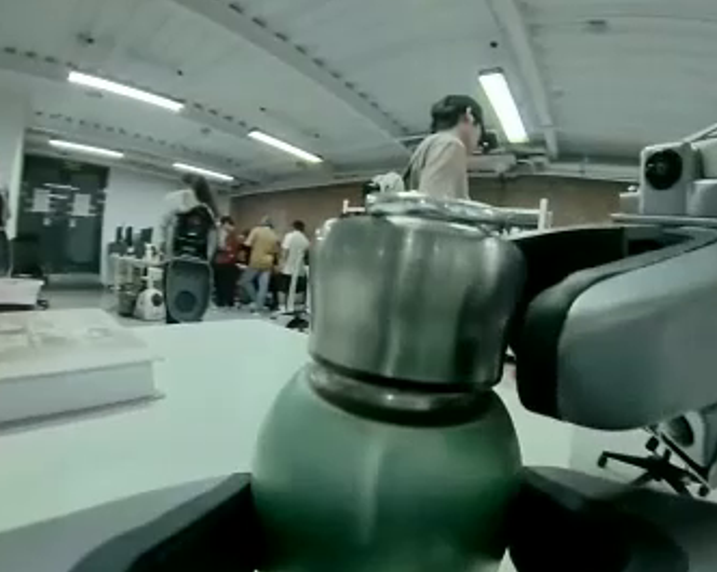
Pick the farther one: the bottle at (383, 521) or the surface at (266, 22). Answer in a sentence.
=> I think the surface at (266, 22).
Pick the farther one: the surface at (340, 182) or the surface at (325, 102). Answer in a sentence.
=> I think the surface at (340, 182).
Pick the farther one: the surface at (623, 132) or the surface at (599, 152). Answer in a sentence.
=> I think the surface at (599, 152).
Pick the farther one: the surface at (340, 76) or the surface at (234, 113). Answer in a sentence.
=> I think the surface at (234, 113).
